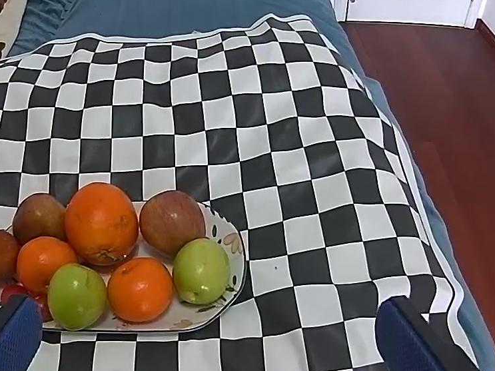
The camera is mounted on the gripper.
Question: If the picture were mirrored horizontally, on which side of the orange fruit at (141, 286) would the small orange at (41, 256) show up, right or left?
A) right B) left
Answer: A

Question: If the photo is cropped starting at the upper edge, would the orange fruit at (141, 286) be removed before the brownish fruit at (170, 220)?
A) no B) yes
Answer: A

Question: If a tool sweeps the small orange at (41, 256) rightward in the camera image, does the small orange at (41, 256) get closer to the brownish fruit at (170, 220)?
A) yes B) no
Answer: A

Question: If the image were mirrored left to right before planning, on which side, left or right, would the brownish fruit at (170, 220) appear?
A) left B) right
Answer: B

